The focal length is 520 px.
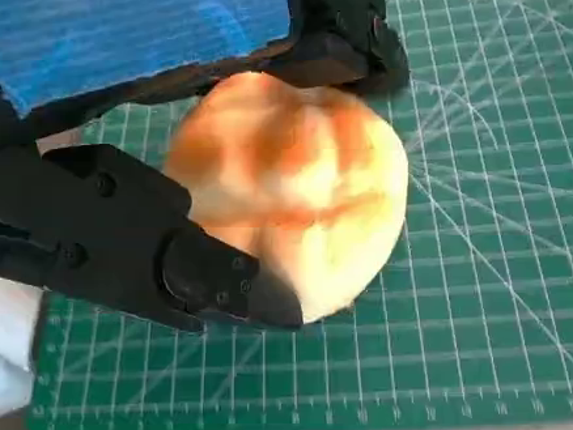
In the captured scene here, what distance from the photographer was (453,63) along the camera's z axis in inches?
7.30

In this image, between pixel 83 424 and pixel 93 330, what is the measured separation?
0.028 metres

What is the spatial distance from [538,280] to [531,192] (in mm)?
29

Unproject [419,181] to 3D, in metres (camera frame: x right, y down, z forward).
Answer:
(0.045, -0.012, 0.171)

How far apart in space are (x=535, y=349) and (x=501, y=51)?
10.7 centimetres

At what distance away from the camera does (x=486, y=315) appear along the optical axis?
148 millimetres

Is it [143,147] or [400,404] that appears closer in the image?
[400,404]

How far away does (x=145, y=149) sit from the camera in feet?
0.653

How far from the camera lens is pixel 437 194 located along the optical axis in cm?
16.8

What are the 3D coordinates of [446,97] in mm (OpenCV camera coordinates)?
(58, -42, 181)

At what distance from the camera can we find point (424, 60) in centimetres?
18.8

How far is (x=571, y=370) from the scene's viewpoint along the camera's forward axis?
13.9 cm

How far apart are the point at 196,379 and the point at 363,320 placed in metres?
0.053

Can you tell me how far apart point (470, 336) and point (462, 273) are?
1.9cm

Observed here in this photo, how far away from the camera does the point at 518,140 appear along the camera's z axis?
16.8cm

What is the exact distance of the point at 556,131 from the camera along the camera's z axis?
167 mm

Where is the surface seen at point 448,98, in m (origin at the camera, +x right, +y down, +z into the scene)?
(0.058, -0.042, 0.180)

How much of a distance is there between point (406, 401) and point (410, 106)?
100 mm

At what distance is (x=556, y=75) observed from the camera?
175 millimetres
